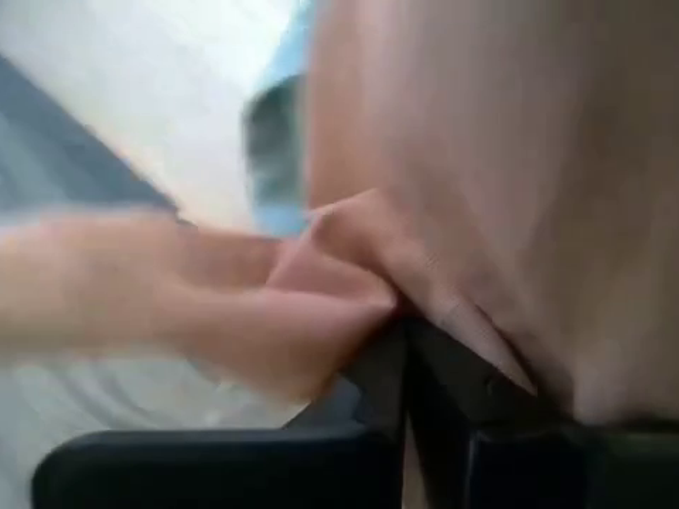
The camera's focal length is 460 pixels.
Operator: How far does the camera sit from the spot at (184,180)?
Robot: About 24.1cm
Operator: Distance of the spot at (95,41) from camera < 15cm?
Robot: Nope
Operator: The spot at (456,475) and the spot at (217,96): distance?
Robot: About 20.0cm
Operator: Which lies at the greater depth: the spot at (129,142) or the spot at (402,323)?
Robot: The spot at (129,142)
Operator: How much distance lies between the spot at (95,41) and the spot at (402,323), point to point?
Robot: About 22.4cm
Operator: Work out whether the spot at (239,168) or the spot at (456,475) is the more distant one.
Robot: The spot at (239,168)
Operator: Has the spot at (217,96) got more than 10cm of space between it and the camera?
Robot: Yep
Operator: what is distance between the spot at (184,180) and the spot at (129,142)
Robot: About 3.6cm
